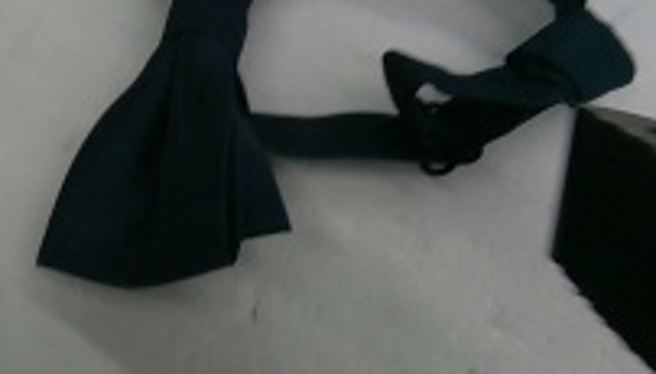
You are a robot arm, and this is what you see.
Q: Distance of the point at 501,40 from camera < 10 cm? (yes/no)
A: no
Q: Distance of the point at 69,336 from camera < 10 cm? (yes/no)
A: no
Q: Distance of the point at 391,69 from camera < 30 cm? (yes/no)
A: yes
